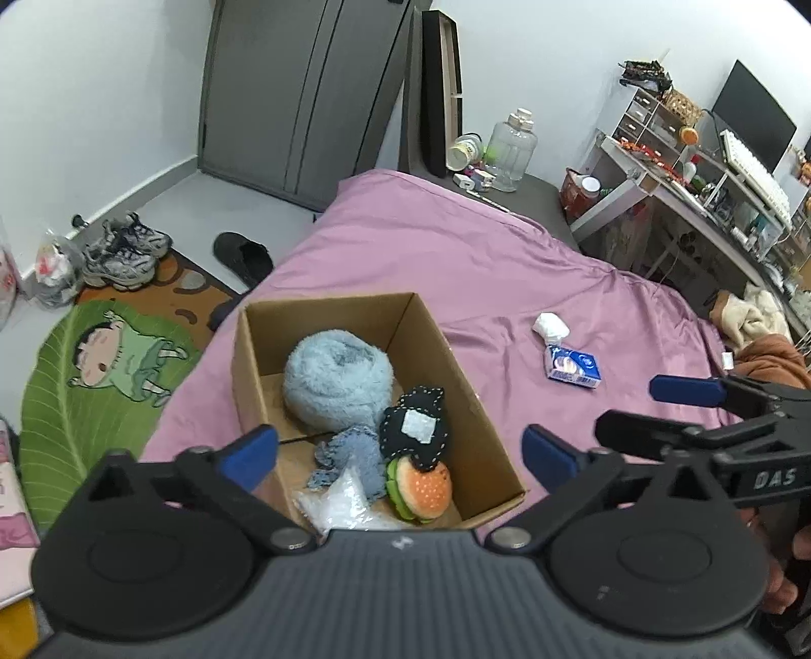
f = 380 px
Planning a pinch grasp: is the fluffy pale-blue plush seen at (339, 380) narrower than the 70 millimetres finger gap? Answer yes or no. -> No.
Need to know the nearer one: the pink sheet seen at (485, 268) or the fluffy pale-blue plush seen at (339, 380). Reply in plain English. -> Between the fluffy pale-blue plush seen at (339, 380) and the pink sheet, the nearer to the camera turns out to be the fluffy pale-blue plush.
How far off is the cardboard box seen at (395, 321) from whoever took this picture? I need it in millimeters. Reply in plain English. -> From the lens, the cardboard box seen at (395, 321) is about 355 millimetres away.
